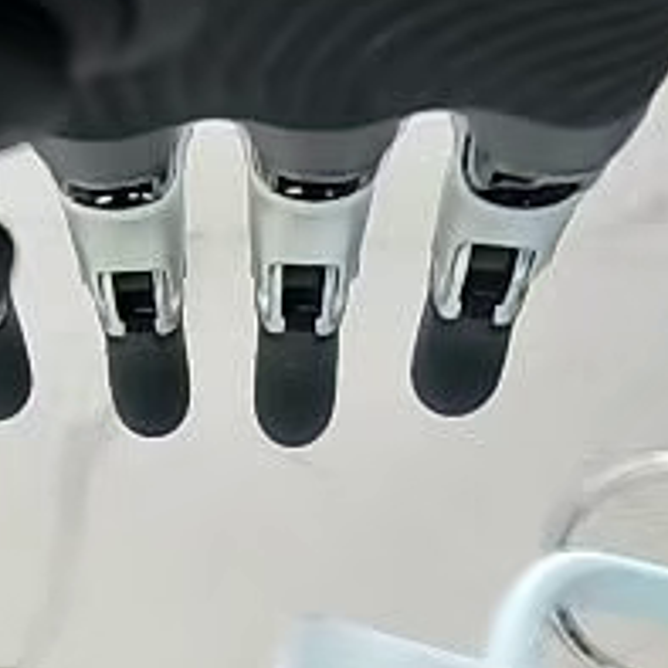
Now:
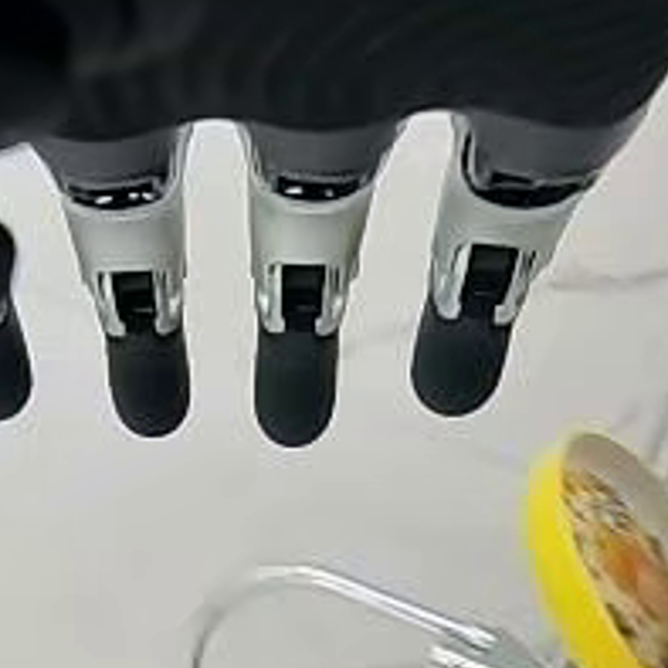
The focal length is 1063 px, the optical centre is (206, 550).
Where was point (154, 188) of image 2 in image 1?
on the gripper
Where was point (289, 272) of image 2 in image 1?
on the gripper
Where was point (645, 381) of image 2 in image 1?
out of view
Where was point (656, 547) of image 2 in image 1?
out of view
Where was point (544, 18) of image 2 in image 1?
on the gripper
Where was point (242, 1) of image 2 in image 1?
on the gripper
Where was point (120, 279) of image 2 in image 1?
on the gripper
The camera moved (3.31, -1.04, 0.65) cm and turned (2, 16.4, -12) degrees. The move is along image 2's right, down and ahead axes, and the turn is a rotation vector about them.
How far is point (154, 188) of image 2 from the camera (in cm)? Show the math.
Same point in image 1: it moves with the camera, so can't triangulate
Estimated depth ≈ 13.3 cm
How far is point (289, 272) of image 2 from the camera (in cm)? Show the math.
Same point in image 1: it moves with the camera, so can't triangulate
Estimated depth ≈ 15.6 cm
